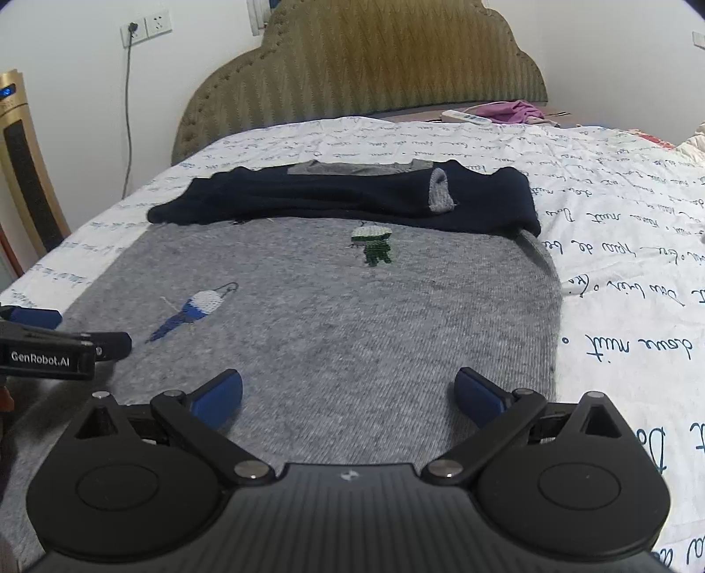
| proximity winner the point at (555, 323) vs the point at (451, 191) | point at (555, 323) |
| the point at (382, 384) observed depth (centimeters) | 15.5 |
| the point at (517, 396) z-depth (centimeters) | 8.9 |
| direct distance the point at (517, 396)–the point at (108, 106) (centimeters) | 121.0 |
| less depth (the point at (108, 106) vs the point at (452, 388)) | point at (452, 388) |
| camera depth of the point at (391, 305) (centimeters) | 19.8 |
| 3D dist the point at (452, 388) to the point at (451, 191) (centimeters) | 24.8 |
| distance from the point at (555, 323) to the point at (391, 305) (centimeters) | 10.1 |
